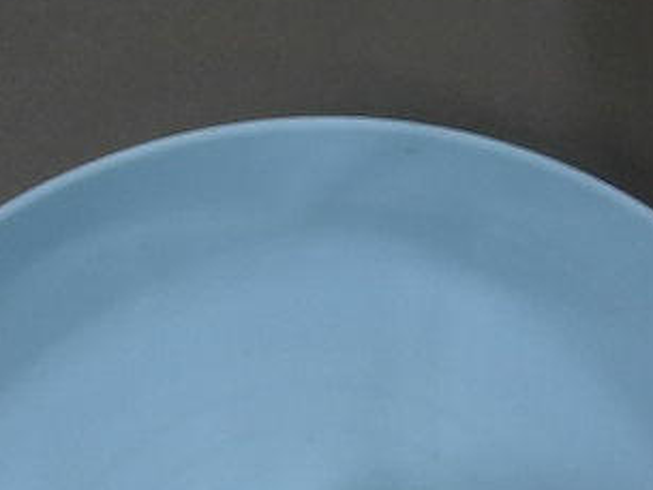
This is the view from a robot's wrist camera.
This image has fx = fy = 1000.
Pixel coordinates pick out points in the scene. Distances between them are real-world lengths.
pixel [61, 245] / pixel [281, 279] distance:
36 mm
pixel [352, 386] depth from viewpoint:
166 mm
pixel [315, 78] distance to camera:
173 mm
distance camera to pixel [189, 234]:
161 mm
pixel [335, 24] depth from viewpoint:
174 mm
